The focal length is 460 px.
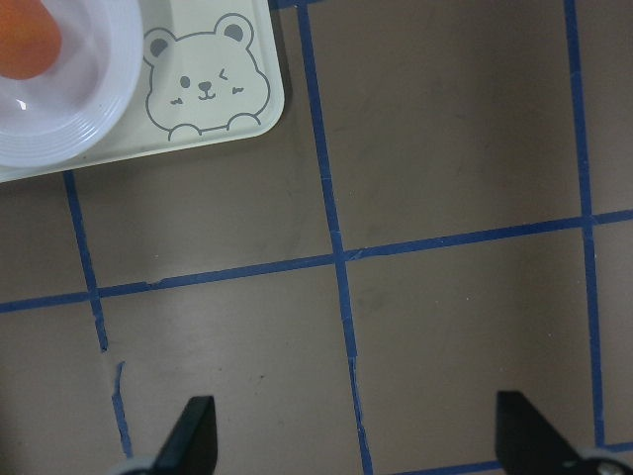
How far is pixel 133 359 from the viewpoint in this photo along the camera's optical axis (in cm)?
46.1

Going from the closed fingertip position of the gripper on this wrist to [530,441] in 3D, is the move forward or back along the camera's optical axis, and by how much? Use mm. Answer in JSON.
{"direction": "back", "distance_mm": 40}

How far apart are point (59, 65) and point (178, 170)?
141 mm

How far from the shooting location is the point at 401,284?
0.45 metres

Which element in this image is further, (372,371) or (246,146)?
(372,371)

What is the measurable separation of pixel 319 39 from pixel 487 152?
0.18 m

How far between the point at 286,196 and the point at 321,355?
0.532 ft

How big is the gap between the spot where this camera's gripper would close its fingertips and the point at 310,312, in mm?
294

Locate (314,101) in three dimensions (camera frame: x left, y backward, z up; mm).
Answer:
(4, -423, 125)

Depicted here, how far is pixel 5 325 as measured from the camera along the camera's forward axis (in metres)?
0.46

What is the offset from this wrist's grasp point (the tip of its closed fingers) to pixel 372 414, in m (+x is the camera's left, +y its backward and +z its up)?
(-0.043, -0.307, -0.122)

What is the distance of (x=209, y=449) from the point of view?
13.8 cm

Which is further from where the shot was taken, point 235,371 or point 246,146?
point 235,371

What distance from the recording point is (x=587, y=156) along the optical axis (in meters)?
0.42

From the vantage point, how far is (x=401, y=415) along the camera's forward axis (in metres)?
0.47

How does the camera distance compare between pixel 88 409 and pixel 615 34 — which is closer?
pixel 615 34

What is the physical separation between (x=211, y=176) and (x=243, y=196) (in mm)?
36

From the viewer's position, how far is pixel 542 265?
0.44m

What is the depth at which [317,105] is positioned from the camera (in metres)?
0.42

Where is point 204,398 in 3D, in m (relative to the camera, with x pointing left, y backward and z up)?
(0.035, -0.140, -0.049)

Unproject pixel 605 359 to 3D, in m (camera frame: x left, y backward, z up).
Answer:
(-0.284, -0.453, -0.121)

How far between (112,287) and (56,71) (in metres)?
0.21

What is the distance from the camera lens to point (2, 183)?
441mm

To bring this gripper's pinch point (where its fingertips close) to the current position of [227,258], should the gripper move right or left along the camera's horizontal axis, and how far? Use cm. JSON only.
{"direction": "left", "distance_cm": 10.0}

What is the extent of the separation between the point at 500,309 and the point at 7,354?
49.5cm
